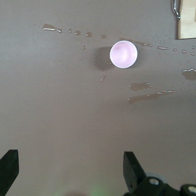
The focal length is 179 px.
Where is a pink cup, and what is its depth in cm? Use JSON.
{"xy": [123, 54], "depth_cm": 57.4}
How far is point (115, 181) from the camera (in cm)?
68.0
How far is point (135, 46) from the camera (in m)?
0.55
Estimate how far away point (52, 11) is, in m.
0.56
